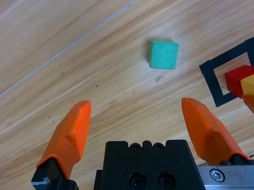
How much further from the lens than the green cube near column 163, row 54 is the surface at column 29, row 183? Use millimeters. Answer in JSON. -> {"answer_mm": 197}
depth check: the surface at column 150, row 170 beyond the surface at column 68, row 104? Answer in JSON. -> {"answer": false}
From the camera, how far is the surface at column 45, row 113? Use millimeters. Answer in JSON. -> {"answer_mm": 344}
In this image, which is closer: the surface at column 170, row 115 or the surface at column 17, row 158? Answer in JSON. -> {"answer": "surface at column 170, row 115"}
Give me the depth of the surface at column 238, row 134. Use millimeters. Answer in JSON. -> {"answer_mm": 353}
